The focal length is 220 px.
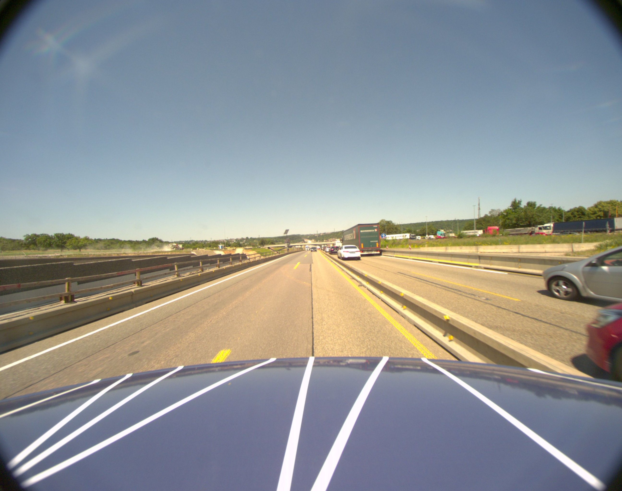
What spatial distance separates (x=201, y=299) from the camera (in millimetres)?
7333

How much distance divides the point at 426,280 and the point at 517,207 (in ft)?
322

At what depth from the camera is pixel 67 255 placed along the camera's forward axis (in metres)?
72.8

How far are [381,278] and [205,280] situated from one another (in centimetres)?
862

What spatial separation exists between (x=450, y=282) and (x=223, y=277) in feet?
37.5

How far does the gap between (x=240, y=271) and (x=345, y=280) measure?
8766 millimetres

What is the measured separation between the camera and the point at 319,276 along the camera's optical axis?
11636 mm

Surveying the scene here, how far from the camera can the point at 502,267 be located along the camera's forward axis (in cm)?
1021

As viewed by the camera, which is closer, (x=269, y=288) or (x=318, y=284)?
(x=269, y=288)

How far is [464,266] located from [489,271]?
4.97 ft

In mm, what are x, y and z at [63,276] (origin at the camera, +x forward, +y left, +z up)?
(30454, 34683, -3941)

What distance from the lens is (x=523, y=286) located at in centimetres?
748

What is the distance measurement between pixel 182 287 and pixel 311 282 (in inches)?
209

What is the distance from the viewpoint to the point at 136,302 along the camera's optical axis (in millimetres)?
6514

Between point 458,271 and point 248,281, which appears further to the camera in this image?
point 458,271

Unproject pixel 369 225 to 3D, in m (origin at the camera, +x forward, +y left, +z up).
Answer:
(25.60, -6.73, 2.60)

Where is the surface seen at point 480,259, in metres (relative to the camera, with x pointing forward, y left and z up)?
(11.59, -8.92, -0.62)

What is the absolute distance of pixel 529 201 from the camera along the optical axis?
76.3m

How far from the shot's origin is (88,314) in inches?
203

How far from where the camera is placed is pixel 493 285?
788 cm

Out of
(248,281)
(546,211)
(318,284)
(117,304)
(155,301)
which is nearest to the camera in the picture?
(117,304)

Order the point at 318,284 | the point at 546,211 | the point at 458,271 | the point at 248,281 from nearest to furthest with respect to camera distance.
the point at 318,284 → the point at 248,281 → the point at 458,271 → the point at 546,211

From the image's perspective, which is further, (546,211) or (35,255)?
(35,255)
